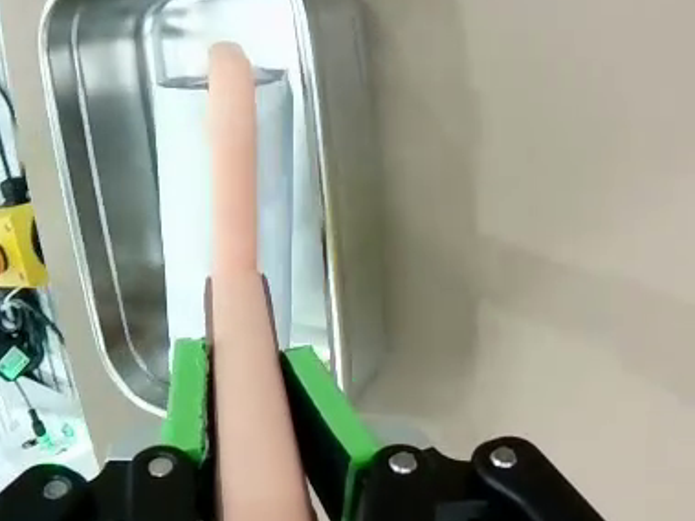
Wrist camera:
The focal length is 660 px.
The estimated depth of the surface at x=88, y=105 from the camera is 0.257m.
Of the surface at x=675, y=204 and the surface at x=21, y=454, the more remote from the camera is the surface at x=21, y=454.
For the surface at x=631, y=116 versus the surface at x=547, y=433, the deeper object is the surface at x=547, y=433.
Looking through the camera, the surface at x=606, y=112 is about 0.200m away.
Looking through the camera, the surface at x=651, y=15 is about 0.181m away.
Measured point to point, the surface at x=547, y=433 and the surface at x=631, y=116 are 0.126m apart.
